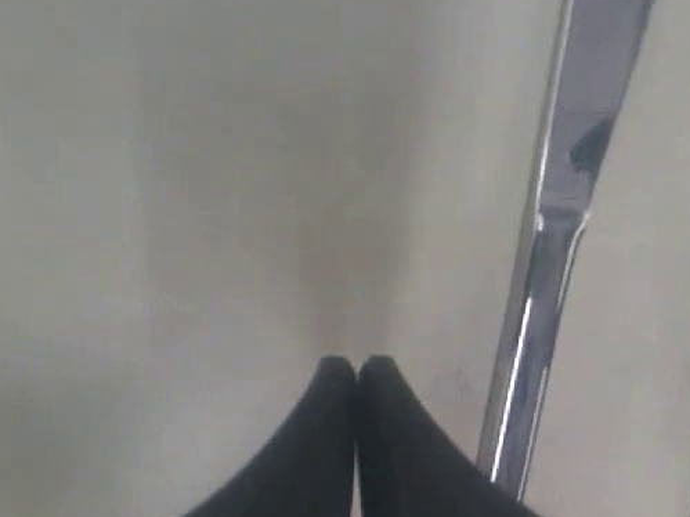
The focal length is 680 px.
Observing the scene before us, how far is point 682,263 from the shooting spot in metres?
0.146

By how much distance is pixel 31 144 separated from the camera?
0.386 ft

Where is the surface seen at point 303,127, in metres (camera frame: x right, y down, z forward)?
(-0.008, -0.024, 0.124)

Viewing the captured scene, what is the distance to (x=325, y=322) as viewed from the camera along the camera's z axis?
137mm

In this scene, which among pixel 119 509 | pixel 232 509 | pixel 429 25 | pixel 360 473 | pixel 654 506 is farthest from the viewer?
pixel 654 506

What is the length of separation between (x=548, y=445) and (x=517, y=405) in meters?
0.014

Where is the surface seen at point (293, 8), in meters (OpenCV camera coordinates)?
(-0.009, -0.043, 0.117)

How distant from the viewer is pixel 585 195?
0.449 ft

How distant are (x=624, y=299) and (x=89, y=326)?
0.110 metres

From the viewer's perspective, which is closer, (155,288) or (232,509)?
(232,509)

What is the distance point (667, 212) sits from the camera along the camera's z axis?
0.141 meters

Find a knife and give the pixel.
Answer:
(552, 214)

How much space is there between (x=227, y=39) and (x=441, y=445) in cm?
7.6

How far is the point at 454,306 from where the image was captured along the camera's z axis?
14.1 centimetres

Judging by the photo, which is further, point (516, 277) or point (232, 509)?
point (516, 277)

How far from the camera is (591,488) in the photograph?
163 mm

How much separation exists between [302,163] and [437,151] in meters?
0.026

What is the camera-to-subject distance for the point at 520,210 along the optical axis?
0.136 m
